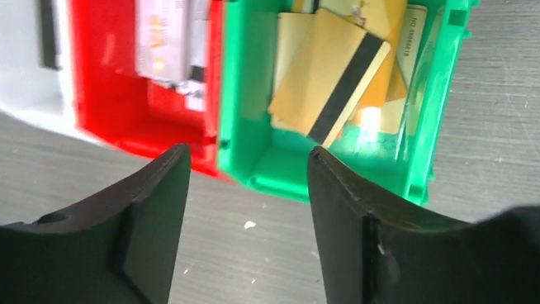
**Question:** If we cropped this photo down to only its left half, would the red bin located at (132, 111) still be in it?
**Answer:** yes

**Question:** If someone accidentally deleted half the image and the red bin located at (132, 111) vanished, which half went, right or left?
**Answer:** left

